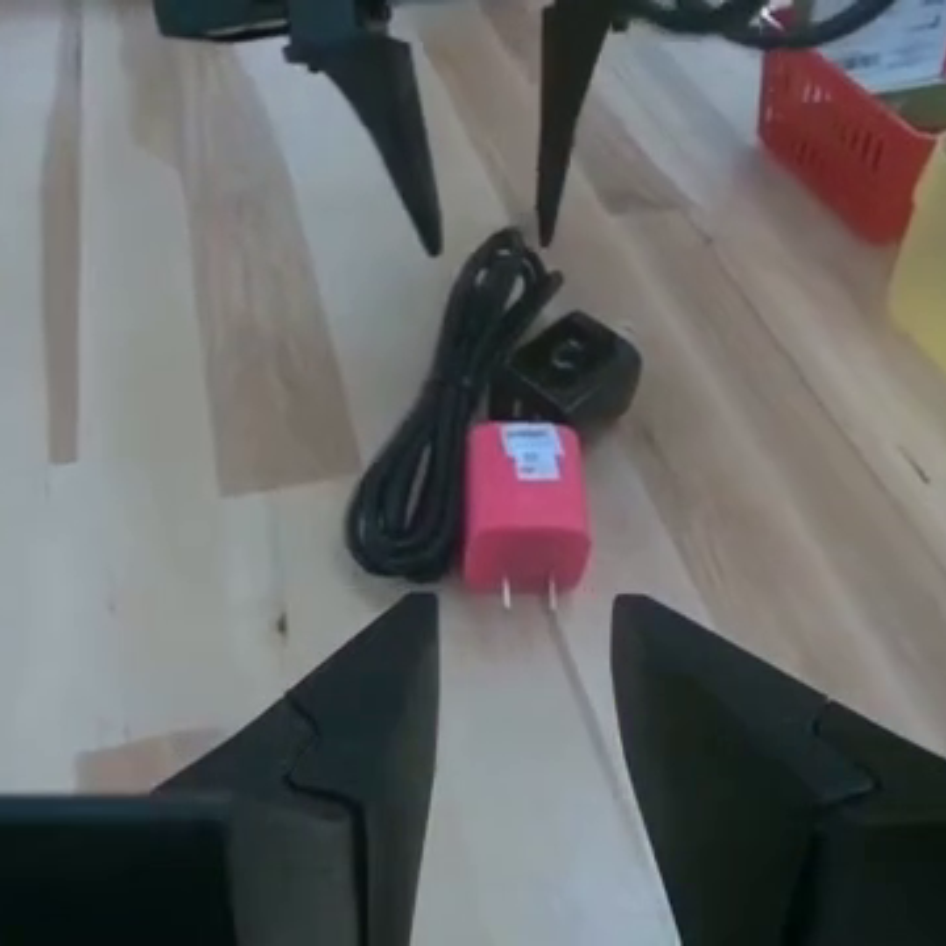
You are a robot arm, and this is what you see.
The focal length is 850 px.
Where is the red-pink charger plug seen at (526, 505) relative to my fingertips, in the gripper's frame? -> right by 1.0 centimeters / down by 3.2 centimeters / forward by 11.6 centimeters
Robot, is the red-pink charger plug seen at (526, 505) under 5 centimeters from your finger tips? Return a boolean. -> false
